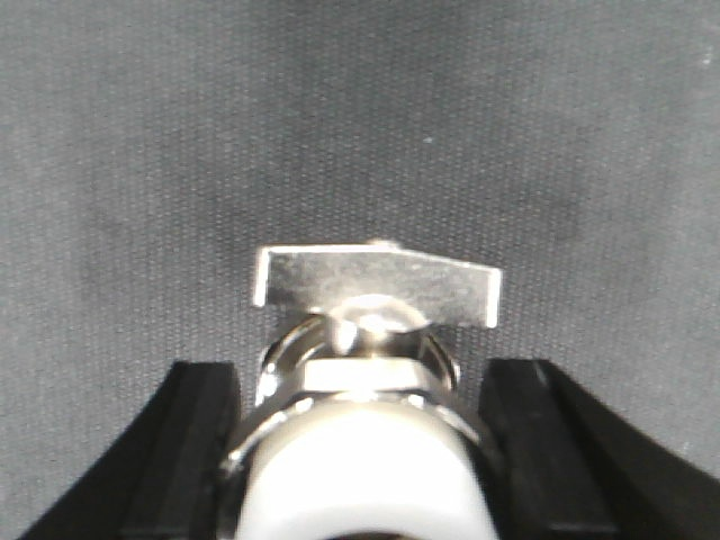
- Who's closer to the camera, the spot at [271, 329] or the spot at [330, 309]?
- the spot at [330, 309]
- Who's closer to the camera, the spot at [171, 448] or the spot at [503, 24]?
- the spot at [171, 448]
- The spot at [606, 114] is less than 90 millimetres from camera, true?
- no
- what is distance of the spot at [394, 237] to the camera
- 166 millimetres
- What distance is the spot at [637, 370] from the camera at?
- 169 millimetres
